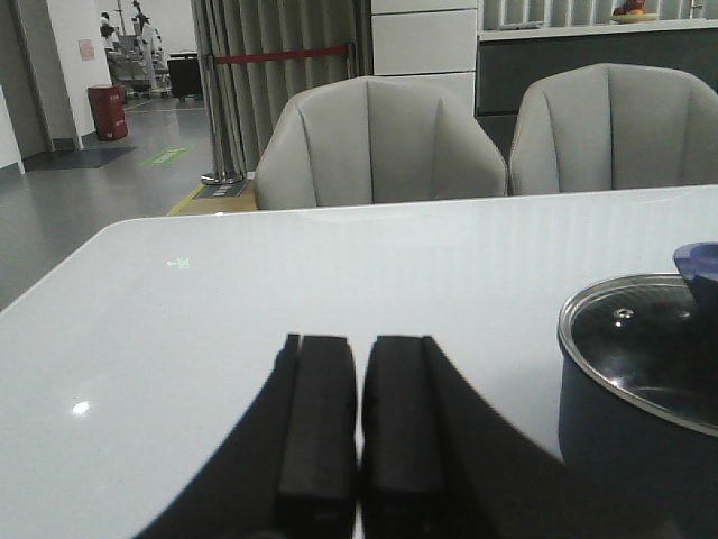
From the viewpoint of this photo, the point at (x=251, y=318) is 0.551 m away.
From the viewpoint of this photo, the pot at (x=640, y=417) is 0.265 m away.
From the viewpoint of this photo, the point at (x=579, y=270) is 0.617 m away.
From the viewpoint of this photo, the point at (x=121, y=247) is 0.749 m away.
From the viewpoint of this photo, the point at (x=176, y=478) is 0.354 m away.
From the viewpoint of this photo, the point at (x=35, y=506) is 0.338 m away.
